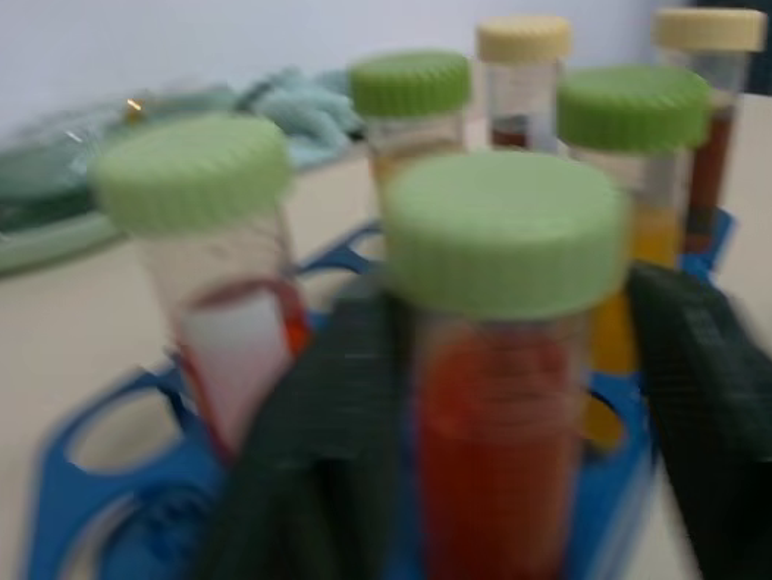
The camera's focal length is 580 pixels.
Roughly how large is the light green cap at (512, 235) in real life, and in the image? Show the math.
Real span ~ 3.6 cm
Edge pixels: (385, 235), (625, 235)
Apparent span = 625 - 385 = 240 px
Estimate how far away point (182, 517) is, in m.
0.128
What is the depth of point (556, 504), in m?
0.112
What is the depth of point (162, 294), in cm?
11.1
